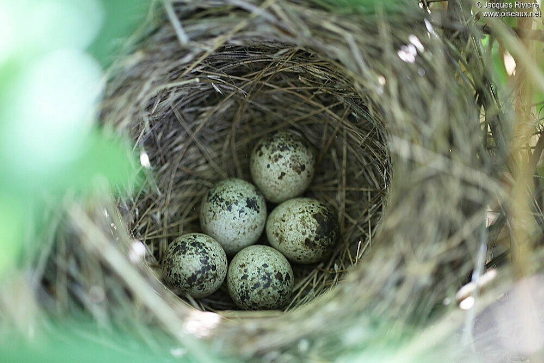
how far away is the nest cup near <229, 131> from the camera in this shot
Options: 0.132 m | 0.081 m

0.132 m

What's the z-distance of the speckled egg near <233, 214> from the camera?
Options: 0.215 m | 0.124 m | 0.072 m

0.124 m

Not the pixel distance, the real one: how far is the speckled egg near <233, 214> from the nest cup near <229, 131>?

0.021 m

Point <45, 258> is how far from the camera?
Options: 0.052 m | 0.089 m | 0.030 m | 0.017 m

0.089 m

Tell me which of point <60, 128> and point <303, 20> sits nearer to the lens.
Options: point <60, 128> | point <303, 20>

point <60, 128>

